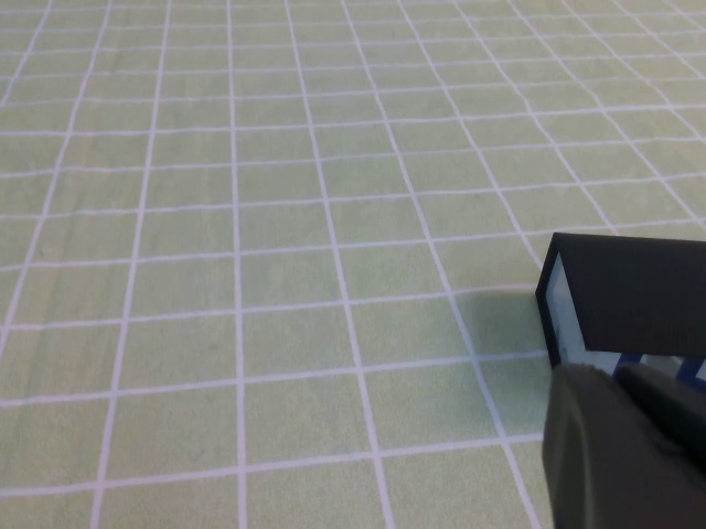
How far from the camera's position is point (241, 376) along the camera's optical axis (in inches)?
10.63

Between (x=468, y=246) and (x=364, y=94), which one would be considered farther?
(x=364, y=94)

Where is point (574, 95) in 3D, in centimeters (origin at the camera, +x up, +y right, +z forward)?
(12.2, 15.4, 45.9)

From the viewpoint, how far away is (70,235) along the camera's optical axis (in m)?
0.332

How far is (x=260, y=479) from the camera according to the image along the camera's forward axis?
0.774 feet

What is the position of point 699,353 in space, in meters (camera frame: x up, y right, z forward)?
(-0.028, 0.122, 0.234)

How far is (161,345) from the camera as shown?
0.281m

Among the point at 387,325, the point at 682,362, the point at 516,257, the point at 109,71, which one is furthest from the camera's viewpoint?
the point at 109,71

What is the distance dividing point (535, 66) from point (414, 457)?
1.137 feet

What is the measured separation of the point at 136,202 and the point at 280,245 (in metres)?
0.085

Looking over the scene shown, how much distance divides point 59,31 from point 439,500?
45.4 centimetres

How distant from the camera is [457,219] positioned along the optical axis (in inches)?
13.84

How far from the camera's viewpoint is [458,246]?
1.101 ft

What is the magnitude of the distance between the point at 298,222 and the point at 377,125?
0.110m

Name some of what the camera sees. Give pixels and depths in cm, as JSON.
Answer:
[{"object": "case", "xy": [628, 295], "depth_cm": 25.4}]

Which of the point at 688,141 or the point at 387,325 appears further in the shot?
the point at 688,141

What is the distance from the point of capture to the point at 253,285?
30.9cm

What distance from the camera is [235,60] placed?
0.480 meters
